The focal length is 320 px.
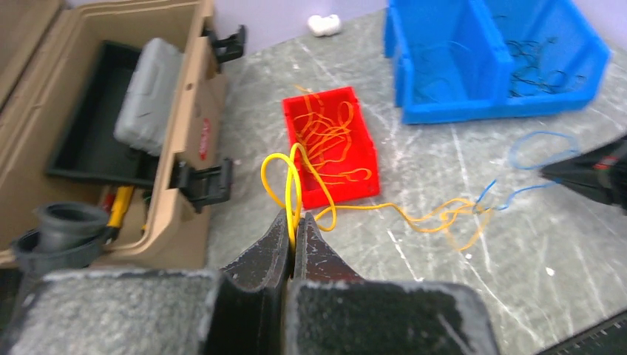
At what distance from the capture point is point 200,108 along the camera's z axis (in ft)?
1.62

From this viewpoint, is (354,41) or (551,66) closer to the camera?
(551,66)

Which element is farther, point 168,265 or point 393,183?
point 393,183

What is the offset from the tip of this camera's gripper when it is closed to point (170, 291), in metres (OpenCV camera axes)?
(-0.009, -0.006, -0.117)

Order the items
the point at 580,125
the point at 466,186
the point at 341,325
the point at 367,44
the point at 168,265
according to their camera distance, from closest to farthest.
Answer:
1. the point at 341,325
2. the point at 168,265
3. the point at 466,186
4. the point at 580,125
5. the point at 367,44

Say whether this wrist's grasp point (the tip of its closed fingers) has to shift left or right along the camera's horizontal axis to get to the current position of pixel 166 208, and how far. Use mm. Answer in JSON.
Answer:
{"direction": "left", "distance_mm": 147}

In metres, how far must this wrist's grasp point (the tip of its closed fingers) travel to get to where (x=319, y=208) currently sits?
0.36

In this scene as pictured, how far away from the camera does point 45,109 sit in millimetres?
444

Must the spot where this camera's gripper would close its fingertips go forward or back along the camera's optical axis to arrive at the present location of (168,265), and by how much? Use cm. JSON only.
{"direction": "forward", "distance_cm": 25.0}

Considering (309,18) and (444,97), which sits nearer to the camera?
(444,97)

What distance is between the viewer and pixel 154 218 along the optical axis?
32.8 cm

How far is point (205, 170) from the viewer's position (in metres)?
0.40

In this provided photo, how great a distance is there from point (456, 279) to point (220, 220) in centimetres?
36.3

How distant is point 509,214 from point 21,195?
670 millimetres

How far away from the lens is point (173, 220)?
0.33m

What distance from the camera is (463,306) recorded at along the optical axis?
0.03 meters

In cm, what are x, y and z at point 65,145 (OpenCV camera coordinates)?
(-35.5, -4.9, 45.4)

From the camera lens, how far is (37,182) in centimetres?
42.1

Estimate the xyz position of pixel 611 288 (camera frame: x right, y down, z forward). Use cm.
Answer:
(39.5, 14.4, 41.8)

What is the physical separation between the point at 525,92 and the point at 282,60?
0.48 metres

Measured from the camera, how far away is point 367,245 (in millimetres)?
474

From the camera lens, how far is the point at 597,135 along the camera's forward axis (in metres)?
0.53

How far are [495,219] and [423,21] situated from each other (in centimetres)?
40.1

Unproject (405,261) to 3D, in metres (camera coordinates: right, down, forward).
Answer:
(0.133, 0.118, 0.458)

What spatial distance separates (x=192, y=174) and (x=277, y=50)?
42.5 centimetres

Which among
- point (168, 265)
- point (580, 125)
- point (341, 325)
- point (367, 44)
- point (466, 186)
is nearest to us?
point (341, 325)

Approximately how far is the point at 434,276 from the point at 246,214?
29.7cm
